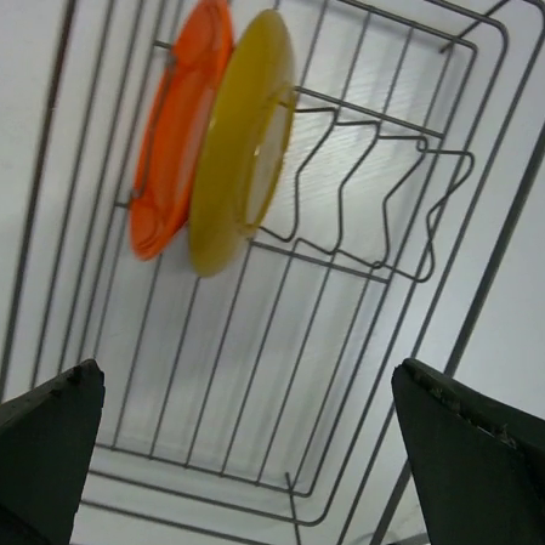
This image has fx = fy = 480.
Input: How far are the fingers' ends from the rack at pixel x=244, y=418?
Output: 26.0 cm
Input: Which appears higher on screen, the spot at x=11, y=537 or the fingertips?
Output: the fingertips
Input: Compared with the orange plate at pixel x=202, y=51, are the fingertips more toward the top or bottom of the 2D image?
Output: bottom
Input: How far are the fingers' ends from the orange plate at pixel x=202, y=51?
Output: 19.4 cm
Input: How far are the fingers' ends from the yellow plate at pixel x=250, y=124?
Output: 12.7 cm
